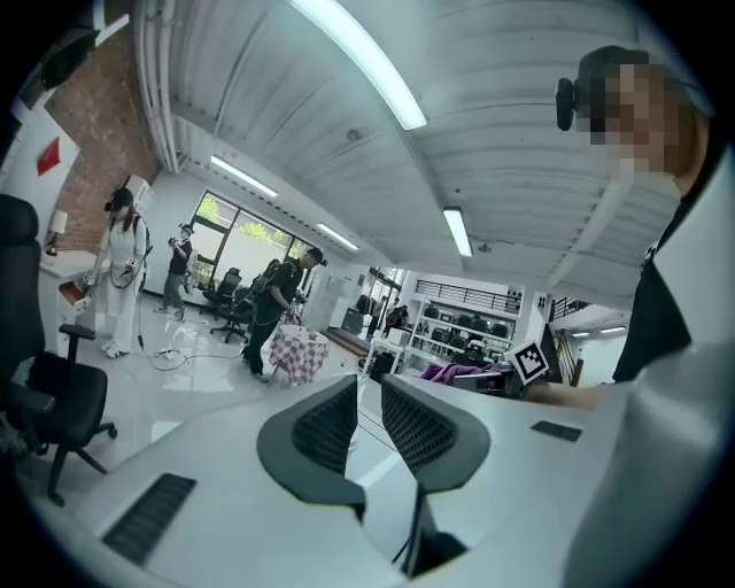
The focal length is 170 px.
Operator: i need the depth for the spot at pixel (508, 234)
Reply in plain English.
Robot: About 7.4 feet from the camera.
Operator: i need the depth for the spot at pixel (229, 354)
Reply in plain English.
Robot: About 6.8 feet from the camera.
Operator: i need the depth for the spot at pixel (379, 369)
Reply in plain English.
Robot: About 10.4 feet from the camera.
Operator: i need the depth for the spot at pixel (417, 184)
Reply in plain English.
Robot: About 6.7 feet from the camera.
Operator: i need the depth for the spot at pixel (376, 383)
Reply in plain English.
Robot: About 10.1 feet from the camera.
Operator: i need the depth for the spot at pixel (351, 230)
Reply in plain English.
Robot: About 12.2 feet from the camera.
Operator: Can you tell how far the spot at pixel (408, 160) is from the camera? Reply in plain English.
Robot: It's roughly 5.6 feet from the lens.
